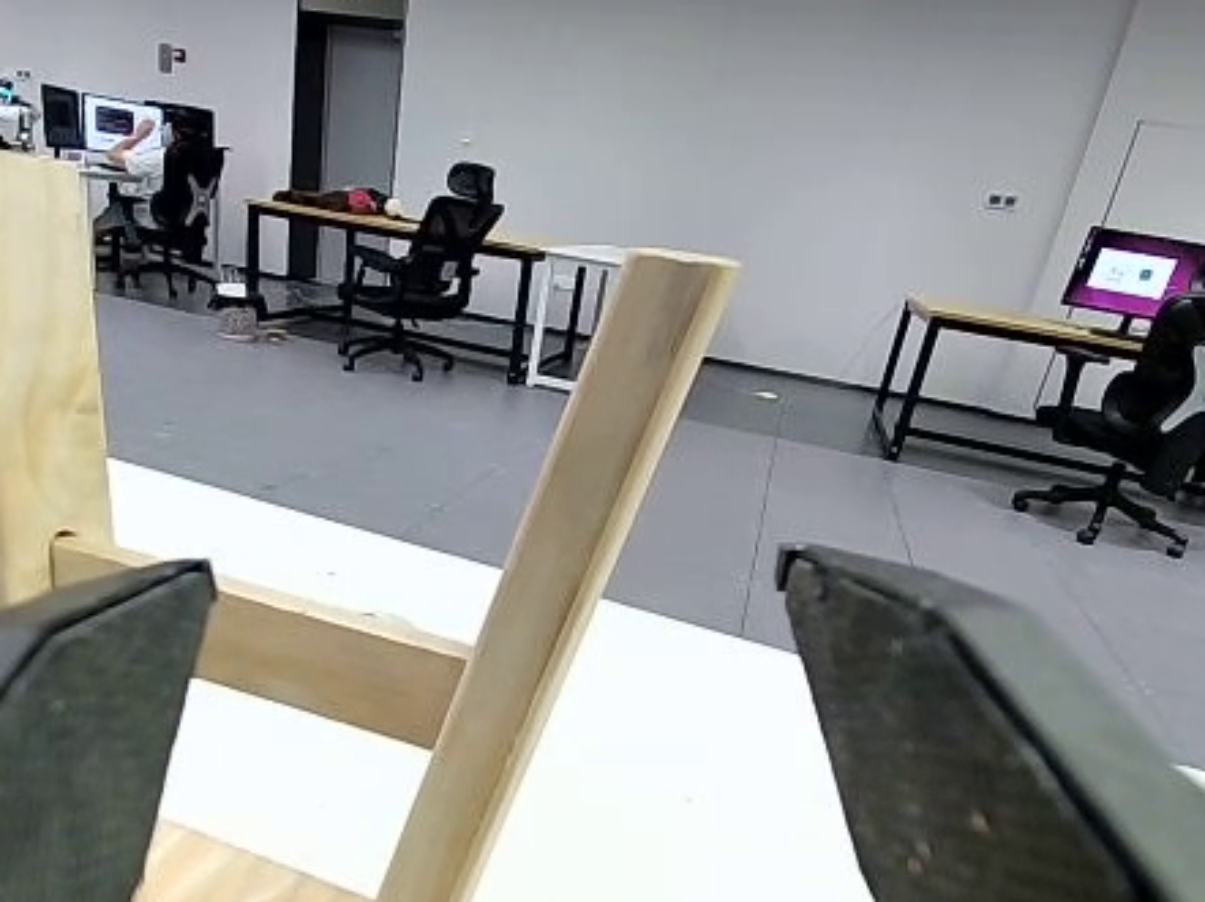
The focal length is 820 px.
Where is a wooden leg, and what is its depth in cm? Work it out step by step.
Position in the image: (639, 369)
Edge pixels: (478, 646), (559, 680)
Span in the image = sqrt((559 - 478)**2 + (680 - 646)**2) = 88 px
Real span ~ 1.7 cm
Depth = focal length * real span / span in the image = 820 * 1.7 / 88 = 15.8 cm
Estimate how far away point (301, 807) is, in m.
0.306
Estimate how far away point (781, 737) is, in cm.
38.1
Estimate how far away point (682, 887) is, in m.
0.295
